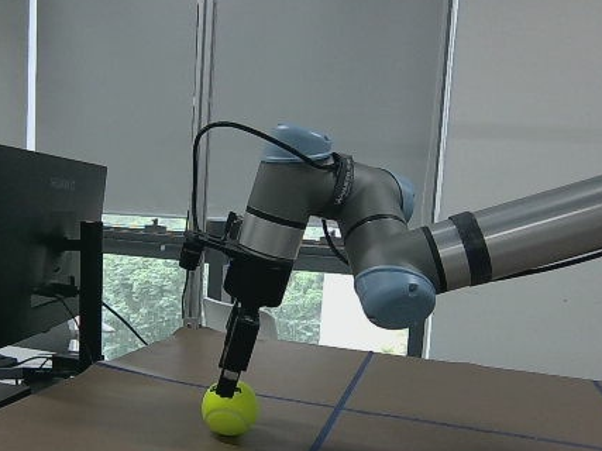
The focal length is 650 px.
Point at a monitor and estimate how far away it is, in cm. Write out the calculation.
Location: (37, 202)
Edge pixels: (29, 337), (48, 155)
Size in the image = sqrt((48 - 29)^2 + (337 - 155)^2) = 183 px
Physical size ≈ 31.4 cm
Distance = focal length * physical size / size in the image = 650 * 31.4 / 183 = 111.5 cm
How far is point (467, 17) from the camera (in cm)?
227.5
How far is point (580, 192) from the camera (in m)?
0.667
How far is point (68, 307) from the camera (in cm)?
124.9
